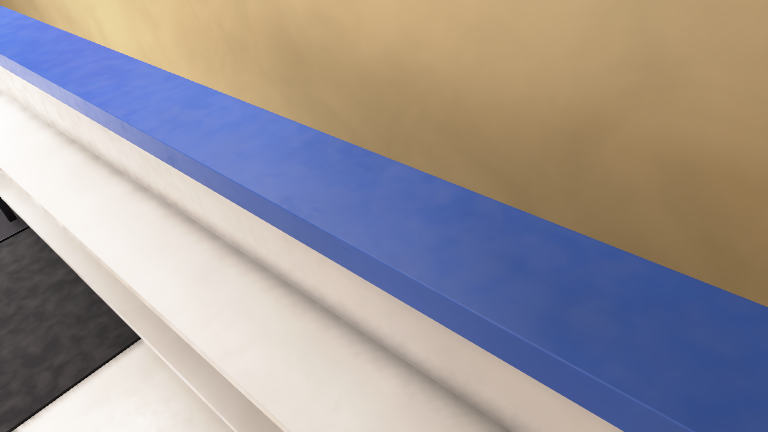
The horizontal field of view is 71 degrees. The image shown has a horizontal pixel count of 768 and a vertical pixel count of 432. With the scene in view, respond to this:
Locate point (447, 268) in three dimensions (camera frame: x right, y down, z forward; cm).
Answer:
(6.7, 5.5, 56.3)

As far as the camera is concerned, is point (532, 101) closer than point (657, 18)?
No

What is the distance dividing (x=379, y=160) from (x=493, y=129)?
0.871 meters

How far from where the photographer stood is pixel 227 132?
851mm

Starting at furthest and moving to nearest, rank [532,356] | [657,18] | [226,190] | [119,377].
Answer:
[119,377] → [657,18] → [226,190] → [532,356]

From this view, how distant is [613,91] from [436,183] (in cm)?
75.4

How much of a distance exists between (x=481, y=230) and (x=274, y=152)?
1.128 feet

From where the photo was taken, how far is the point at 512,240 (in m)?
0.585

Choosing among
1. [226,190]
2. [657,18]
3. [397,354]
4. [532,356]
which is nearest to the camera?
[532,356]

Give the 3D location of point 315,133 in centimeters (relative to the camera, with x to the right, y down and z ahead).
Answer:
(-10.4, -12.5, 81.7)

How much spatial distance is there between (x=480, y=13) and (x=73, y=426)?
1.362 m

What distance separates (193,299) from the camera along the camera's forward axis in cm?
83.2

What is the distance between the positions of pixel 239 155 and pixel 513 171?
3.196 feet

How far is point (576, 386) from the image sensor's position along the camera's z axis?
46.8 cm

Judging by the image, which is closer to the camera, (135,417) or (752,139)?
(752,139)

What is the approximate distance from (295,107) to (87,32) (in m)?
1.991

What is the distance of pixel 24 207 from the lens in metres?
1.575

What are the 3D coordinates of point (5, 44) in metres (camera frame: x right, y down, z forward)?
(-0.944, -0.428, 1.341)

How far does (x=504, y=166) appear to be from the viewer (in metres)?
1.579

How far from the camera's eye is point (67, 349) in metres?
1.361

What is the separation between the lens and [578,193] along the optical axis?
1.450 meters

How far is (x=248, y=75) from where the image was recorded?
2.289 metres

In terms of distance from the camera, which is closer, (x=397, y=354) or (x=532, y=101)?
(x=397, y=354)
